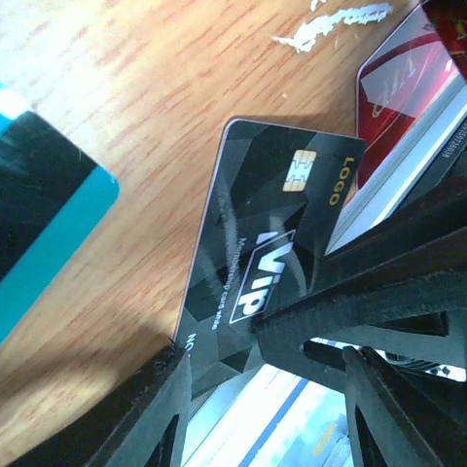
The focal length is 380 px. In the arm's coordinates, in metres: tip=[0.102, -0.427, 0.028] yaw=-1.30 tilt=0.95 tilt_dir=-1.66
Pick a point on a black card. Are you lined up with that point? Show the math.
Black card: at (282, 179)
Where the gripper would land, going straight down: (214, 326)
Gap right in the picture ≈ 0.027 m
Gap up in the picture ≈ 0.034 m
Picture right, in the arm's axes = (cos(yaw), sin(yaw)) = (cos(-1.30), sin(-1.30)) = (0.267, -0.964)
Picture up, in the arm's axes = (-sin(yaw), cos(yaw)) = (0.964, 0.267)
Move = gap right × picture right + gap up × picture up = 0.027 × (0.267, -0.964) + 0.034 × (0.964, 0.267) = (0.040, -0.017) m
New position = tip + move = (0.102, -0.427) + (0.040, -0.017) = (0.142, -0.444) m
Length of the move = √(0.040² + (-0.017)²) = 0.043 m
Lined up (within 0.02 m)? 0.043 ≥ 0.02, so no
